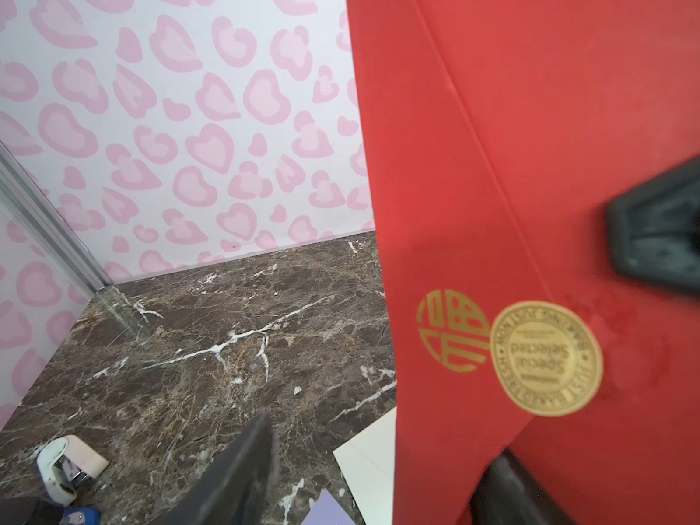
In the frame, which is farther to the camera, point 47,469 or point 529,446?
point 47,469

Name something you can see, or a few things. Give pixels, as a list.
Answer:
- gold seal [547,358]

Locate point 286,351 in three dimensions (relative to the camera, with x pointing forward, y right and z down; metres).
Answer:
(0.404, -0.085, 0.113)

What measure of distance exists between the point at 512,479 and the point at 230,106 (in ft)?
1.732

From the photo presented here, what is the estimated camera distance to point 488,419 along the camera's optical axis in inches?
2.55

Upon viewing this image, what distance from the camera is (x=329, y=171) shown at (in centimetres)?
54.0

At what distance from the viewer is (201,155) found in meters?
0.494

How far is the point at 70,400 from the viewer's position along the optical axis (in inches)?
15.72

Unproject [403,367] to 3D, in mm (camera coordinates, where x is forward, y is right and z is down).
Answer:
(76, 14, 26)

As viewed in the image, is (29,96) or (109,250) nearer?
(29,96)

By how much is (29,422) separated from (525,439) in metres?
0.563

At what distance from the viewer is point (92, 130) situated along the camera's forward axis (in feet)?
1.490

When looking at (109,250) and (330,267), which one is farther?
(109,250)

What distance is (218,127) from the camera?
475 millimetres

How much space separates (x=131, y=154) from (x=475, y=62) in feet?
1.869

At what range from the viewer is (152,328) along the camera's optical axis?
471 mm

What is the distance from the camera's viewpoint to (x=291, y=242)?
611 mm

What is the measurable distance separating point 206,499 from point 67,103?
0.579 meters
